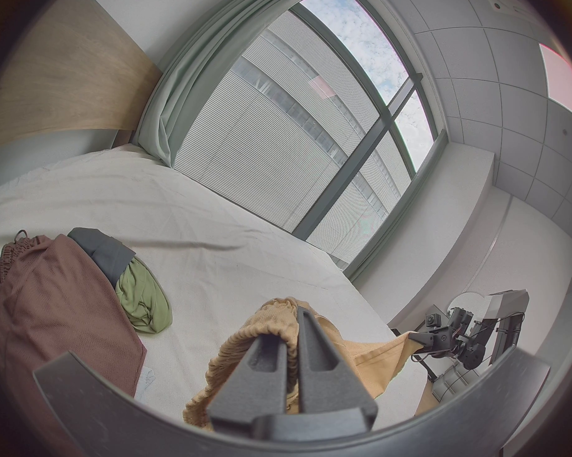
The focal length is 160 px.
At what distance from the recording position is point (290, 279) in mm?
718

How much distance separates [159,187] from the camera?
0.60m

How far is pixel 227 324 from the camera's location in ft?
1.08

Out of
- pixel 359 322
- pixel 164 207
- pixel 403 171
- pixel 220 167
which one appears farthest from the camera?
pixel 403 171

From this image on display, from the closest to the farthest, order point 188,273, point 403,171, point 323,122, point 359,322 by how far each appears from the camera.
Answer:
point 188,273 < point 359,322 < point 323,122 < point 403,171

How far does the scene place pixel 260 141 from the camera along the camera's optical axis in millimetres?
1108

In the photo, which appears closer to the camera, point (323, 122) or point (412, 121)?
point (323, 122)

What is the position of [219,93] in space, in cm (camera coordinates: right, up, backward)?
(-44.5, 88.9, -82.5)

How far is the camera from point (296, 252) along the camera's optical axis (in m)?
1.12

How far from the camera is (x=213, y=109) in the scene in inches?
34.01

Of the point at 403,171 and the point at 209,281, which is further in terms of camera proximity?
the point at 403,171

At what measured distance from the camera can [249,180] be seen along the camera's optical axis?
4.000ft

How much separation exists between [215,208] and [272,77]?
102.7cm

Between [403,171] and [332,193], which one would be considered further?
[403,171]

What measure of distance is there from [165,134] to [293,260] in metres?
1.07

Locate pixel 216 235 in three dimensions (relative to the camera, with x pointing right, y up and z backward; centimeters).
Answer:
(-28.2, -2.8, -62.1)

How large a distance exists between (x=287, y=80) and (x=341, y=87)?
535 millimetres

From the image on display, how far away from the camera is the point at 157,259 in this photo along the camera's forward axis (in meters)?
0.34

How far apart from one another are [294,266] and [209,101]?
3.873 feet

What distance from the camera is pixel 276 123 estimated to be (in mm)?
1082

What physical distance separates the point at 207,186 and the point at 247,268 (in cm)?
81.6

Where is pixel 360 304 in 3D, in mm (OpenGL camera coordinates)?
(517, -532, -1004)

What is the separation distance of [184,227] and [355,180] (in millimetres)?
1553
